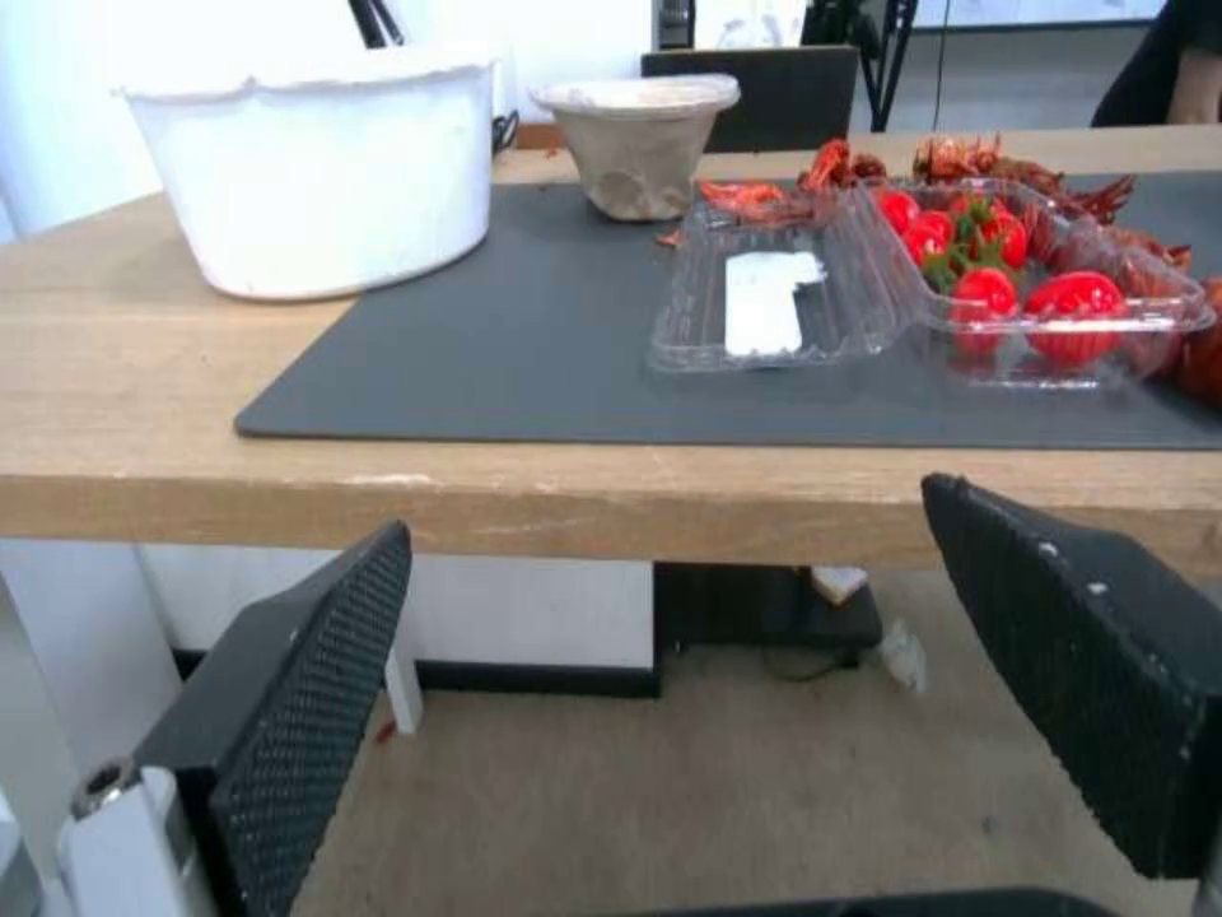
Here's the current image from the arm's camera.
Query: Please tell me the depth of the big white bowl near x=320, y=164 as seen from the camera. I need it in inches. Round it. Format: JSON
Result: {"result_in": 13}
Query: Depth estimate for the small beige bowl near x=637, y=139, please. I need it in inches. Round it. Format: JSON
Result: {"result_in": 16}
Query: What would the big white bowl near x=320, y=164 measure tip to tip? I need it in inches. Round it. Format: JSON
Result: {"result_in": 7}
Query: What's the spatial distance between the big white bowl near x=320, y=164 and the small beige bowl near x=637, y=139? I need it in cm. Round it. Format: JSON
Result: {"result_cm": 19}
